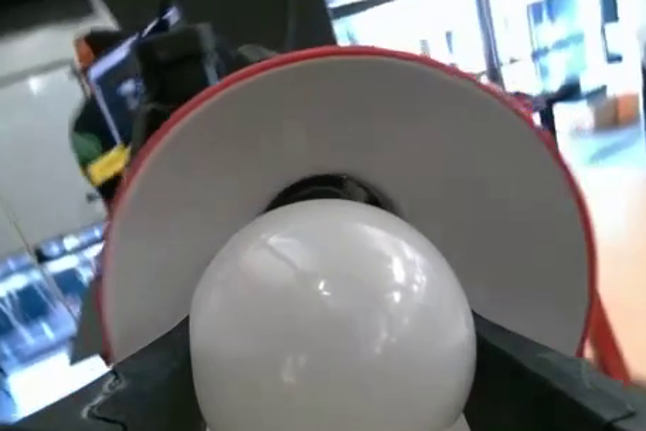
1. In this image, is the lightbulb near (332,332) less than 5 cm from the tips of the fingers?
yes
